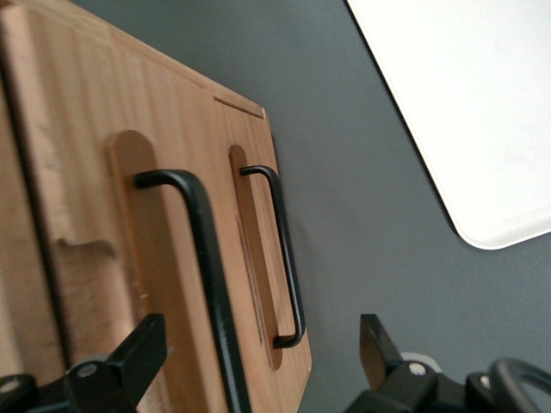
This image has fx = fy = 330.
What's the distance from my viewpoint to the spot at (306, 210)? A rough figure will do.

About 17 inches.

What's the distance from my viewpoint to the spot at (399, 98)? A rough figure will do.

About 14 inches.

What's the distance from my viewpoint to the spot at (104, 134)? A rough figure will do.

About 6 inches.

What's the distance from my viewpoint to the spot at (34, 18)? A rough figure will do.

About 5 inches.

